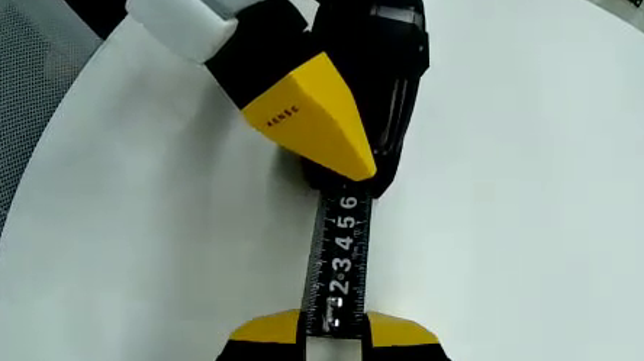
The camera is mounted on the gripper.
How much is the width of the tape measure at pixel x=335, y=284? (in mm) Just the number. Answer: 24
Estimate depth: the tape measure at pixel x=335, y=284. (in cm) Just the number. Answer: 12
